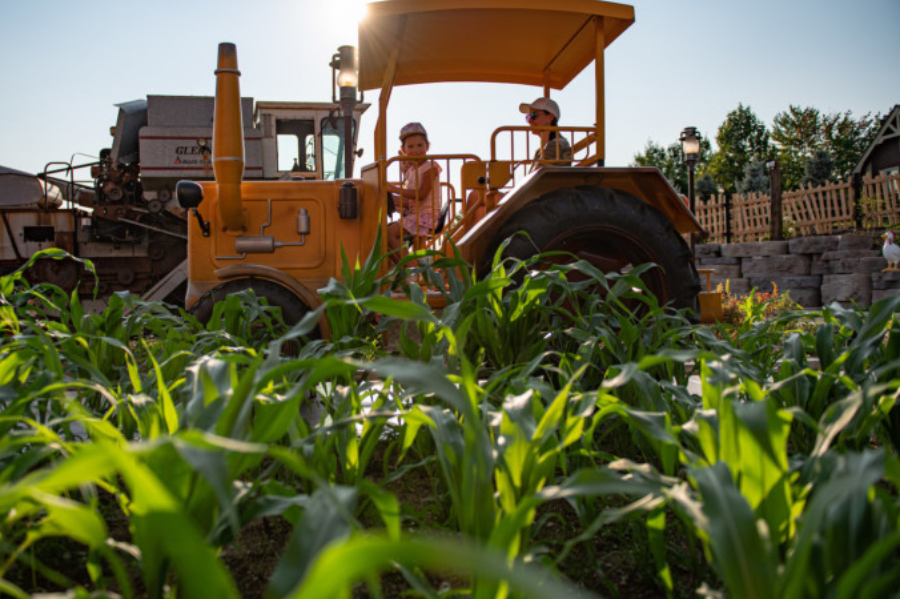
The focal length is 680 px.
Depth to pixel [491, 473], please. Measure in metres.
roughly 1.79 m

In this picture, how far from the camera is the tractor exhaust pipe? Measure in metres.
roughly 4.80 m

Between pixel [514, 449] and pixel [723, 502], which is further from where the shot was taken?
pixel [514, 449]

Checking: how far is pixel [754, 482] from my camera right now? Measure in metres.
roughly 1.72 m

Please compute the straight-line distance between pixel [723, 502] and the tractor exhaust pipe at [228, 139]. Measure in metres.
roughly 4.06 m

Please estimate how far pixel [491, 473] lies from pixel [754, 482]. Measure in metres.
roughly 0.65 m

